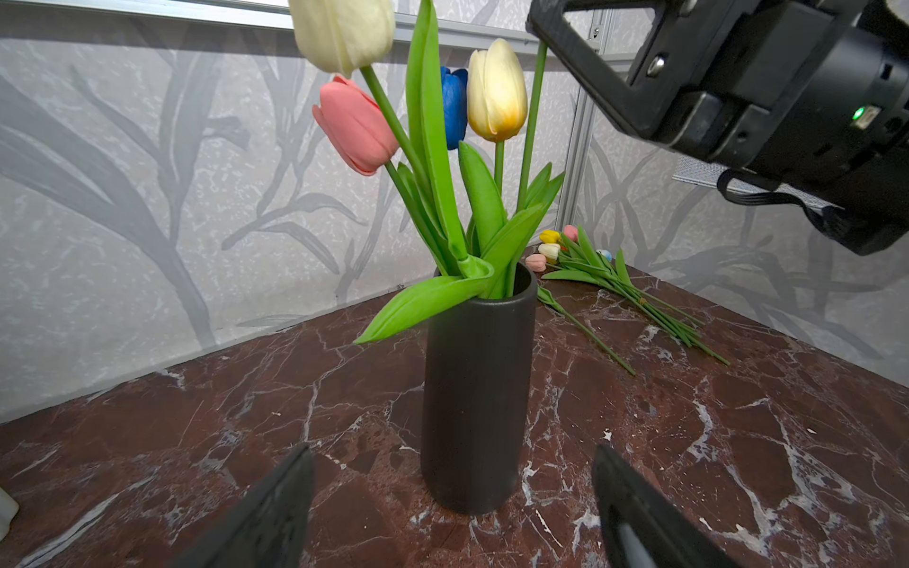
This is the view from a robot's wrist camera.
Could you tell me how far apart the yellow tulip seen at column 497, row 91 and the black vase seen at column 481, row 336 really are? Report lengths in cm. 13.2
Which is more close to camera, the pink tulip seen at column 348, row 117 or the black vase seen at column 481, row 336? pink tulip
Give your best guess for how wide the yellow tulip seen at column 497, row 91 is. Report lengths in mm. 32
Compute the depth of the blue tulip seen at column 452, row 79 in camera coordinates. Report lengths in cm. 18.8
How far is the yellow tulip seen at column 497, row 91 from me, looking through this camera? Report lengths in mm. 171
